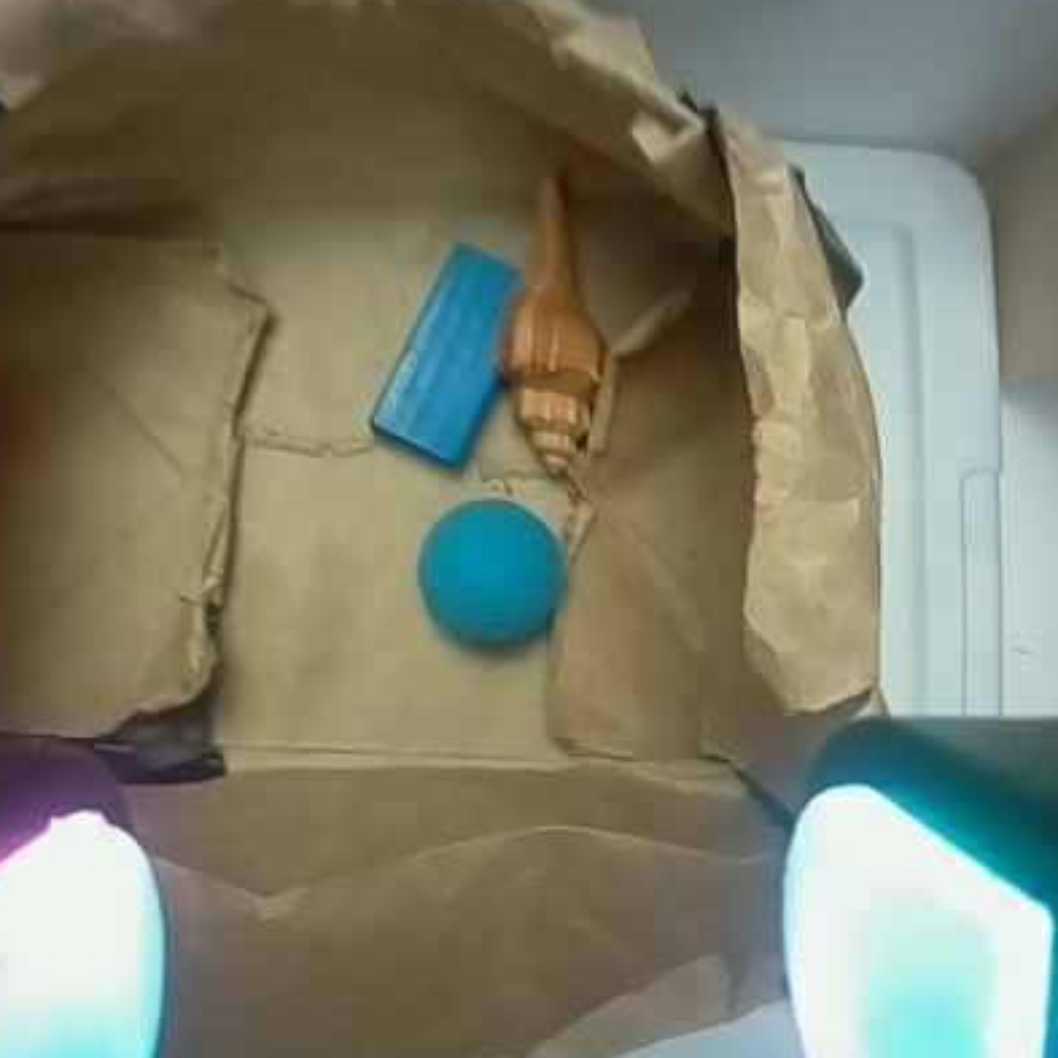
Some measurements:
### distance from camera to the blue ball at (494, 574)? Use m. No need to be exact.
It's 0.24 meters away.

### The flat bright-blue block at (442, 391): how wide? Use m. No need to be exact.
Best guess: 0.03 meters.

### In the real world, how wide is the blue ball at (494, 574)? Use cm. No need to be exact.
It's about 4 centimeters across.

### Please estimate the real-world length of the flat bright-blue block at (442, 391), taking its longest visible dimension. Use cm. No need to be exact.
My estimate is 6 centimeters.

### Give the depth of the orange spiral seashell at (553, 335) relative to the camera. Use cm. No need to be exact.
25 centimeters, roughly.

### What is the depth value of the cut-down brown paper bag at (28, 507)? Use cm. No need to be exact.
Close to 27 centimeters.

